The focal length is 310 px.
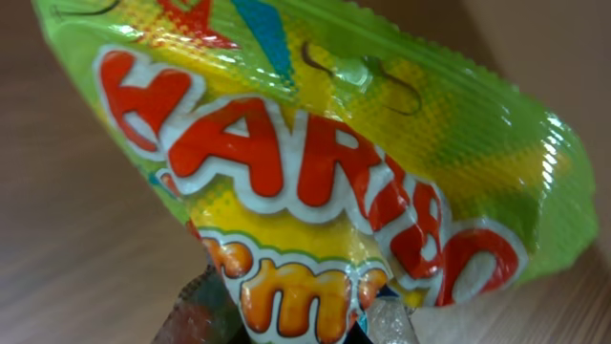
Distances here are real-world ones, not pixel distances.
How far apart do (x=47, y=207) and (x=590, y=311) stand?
54.9cm

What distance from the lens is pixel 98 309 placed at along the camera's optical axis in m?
0.195

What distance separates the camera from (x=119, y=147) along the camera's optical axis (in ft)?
0.688

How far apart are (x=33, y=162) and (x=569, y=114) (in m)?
0.514

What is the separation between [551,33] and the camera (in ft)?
1.159

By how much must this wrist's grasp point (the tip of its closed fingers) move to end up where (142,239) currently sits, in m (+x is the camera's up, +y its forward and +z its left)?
(-0.011, 0.113, 0.108)

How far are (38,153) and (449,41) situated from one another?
0.378m

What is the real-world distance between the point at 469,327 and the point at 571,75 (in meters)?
0.307

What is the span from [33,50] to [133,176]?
101 millimetres

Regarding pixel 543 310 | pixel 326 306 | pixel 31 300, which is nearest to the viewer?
pixel 326 306

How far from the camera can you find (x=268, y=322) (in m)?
0.061

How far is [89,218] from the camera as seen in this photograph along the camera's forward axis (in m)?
0.199

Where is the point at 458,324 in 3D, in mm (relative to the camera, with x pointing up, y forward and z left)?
(-146, 293, -149)

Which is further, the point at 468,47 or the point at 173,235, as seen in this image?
the point at 468,47

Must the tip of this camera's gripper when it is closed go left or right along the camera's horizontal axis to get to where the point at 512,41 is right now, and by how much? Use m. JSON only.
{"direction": "right", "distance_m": 0.245}

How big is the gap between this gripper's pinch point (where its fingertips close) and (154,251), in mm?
154

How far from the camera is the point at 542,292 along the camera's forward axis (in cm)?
34.0

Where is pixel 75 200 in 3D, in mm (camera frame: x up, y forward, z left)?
(-19, 197, 146)

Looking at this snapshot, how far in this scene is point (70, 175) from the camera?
19.8 centimetres

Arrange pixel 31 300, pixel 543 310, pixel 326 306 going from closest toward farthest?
1. pixel 326 306
2. pixel 31 300
3. pixel 543 310

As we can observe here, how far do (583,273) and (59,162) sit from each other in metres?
0.541

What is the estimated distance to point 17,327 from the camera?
18.0 centimetres

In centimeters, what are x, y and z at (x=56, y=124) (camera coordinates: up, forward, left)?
(3.0, 19.8, 15.9)

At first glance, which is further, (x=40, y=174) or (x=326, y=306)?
(x=40, y=174)

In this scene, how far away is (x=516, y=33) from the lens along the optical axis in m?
0.358

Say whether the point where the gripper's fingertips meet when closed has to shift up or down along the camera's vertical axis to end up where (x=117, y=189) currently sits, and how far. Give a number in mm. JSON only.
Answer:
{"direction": "up", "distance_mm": 22}

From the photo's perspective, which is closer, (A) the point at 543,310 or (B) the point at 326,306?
(B) the point at 326,306
